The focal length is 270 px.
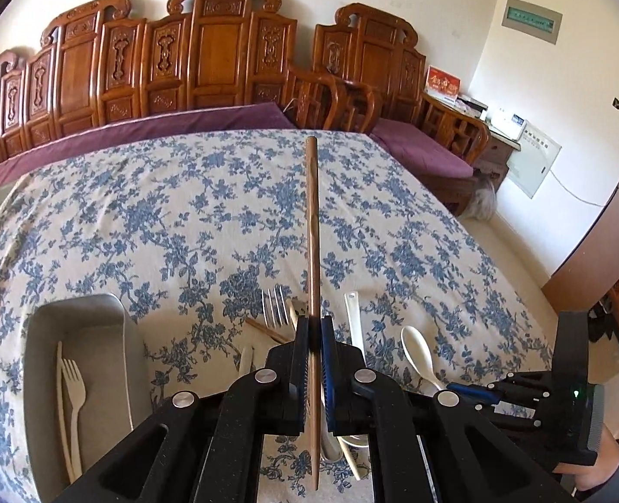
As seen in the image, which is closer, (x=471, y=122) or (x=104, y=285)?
(x=104, y=285)

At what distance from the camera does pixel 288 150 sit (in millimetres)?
538

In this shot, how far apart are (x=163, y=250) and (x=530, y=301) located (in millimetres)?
1654

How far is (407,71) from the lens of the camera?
119.8 cm

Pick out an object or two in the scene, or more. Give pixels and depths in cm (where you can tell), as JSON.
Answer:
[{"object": "metal fork", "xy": [275, 307], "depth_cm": 27.2}, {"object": "wall panel", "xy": [532, 166], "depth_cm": 114.9}, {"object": "cream fork", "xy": [72, 392]}, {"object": "brown wooden chopstick", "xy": [312, 231]}]

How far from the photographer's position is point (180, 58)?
833mm

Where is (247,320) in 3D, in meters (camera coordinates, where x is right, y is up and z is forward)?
(-0.062, -0.068, 0.255)

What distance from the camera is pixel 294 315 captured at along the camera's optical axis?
267 mm

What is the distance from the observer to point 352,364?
3.35 inches

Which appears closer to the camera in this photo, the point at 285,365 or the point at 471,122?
the point at 285,365

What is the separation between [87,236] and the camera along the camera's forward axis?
0.281m

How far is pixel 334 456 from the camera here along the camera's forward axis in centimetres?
17.5

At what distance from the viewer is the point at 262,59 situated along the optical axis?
972 mm

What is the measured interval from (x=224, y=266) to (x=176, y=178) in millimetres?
223

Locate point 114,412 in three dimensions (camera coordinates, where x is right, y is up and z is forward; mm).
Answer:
(-175, -141, 156)

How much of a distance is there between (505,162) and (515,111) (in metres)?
0.369

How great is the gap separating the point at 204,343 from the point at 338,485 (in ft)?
0.584

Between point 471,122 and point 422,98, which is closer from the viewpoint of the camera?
point 471,122
